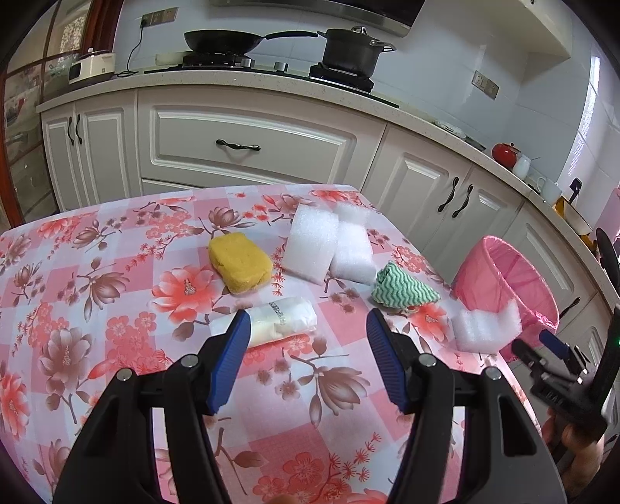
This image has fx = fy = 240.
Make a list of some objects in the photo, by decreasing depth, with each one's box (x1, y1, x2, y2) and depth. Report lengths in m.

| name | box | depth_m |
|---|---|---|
| white foam block | [334, 202, 371, 227] | 0.311 |
| white foam block | [330, 221, 376, 285] | 0.283 |
| green striped cloth | [372, 261, 440, 309] | 0.249 |
| white foam block | [282, 205, 338, 285] | 0.247 |
| white foam block | [451, 300, 522, 354] | 0.237 |
| yellow sponge | [208, 233, 272, 294] | 0.229 |
| white plastic roll | [209, 297, 317, 348] | 0.193 |

